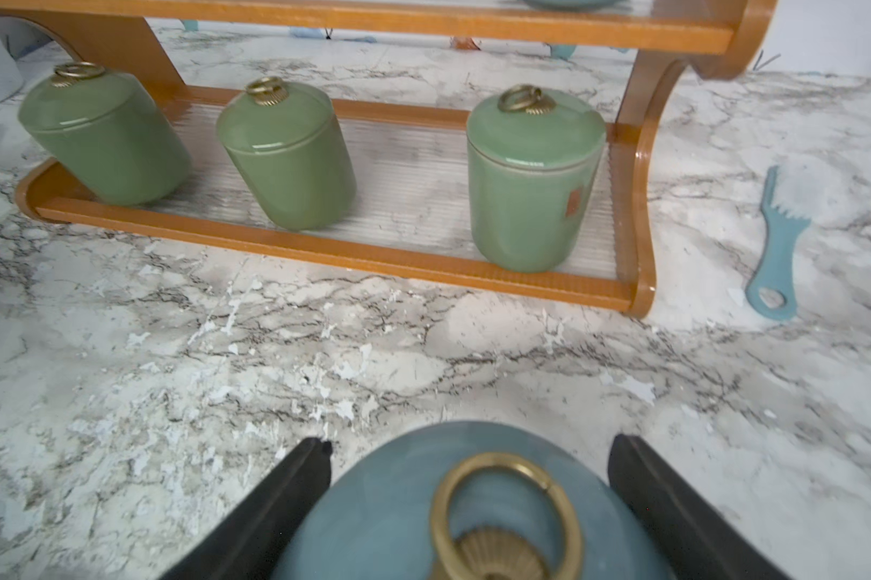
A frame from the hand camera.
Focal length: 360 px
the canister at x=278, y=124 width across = 7.1 cm.
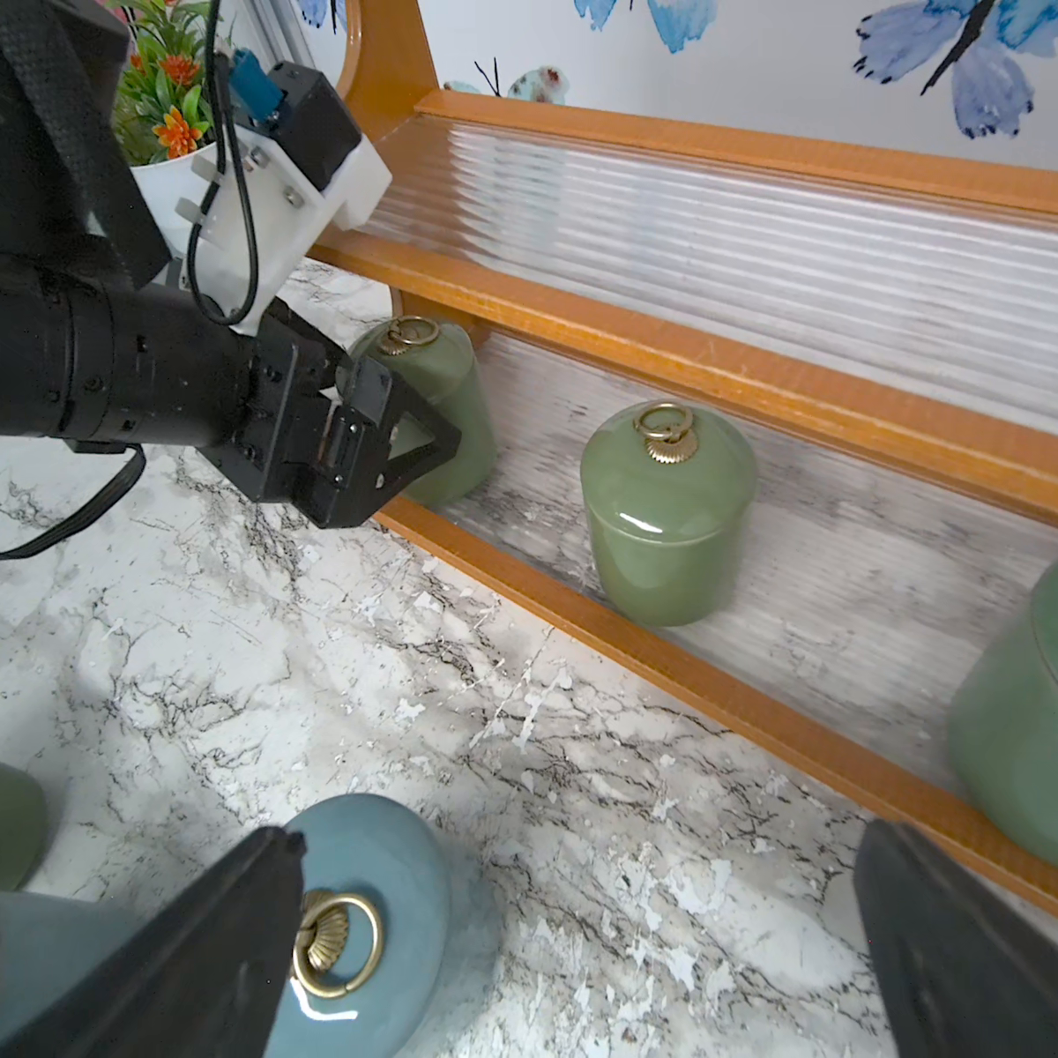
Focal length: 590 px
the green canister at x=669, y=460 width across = 6.5 cm.
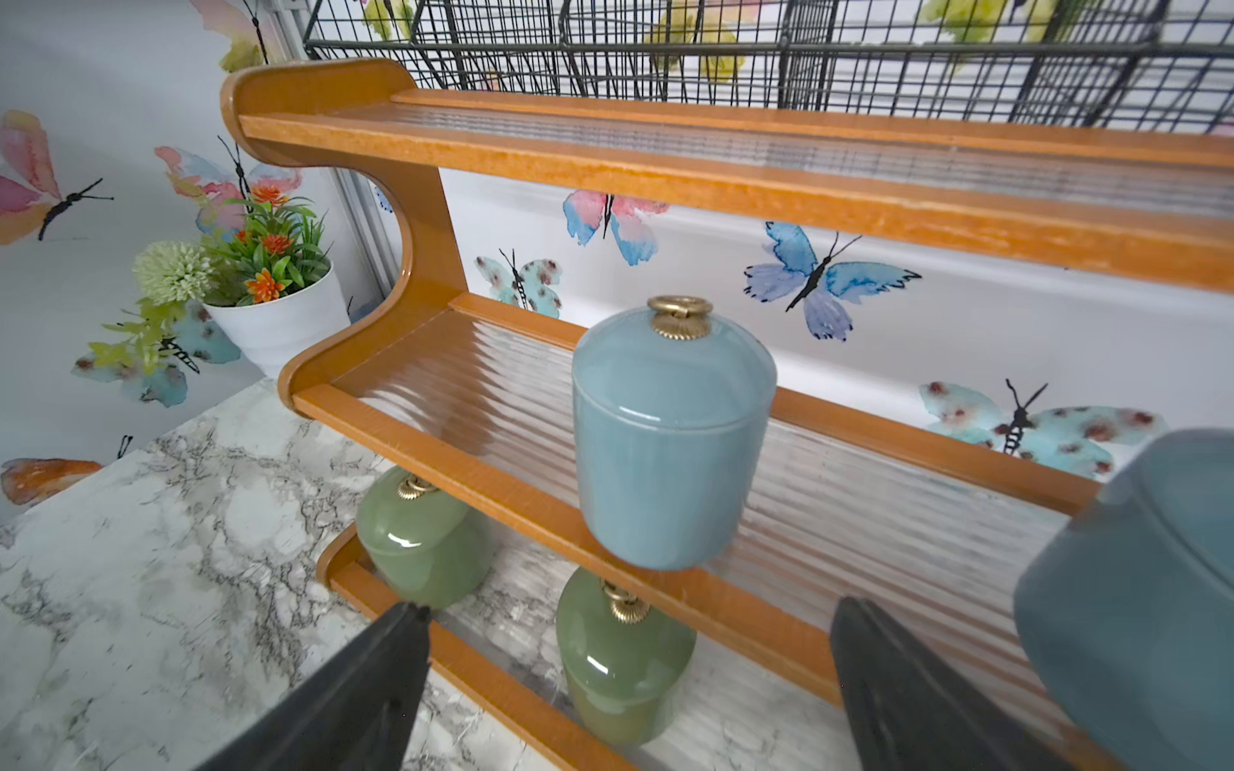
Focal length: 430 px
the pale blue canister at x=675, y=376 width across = 6.5 cm.
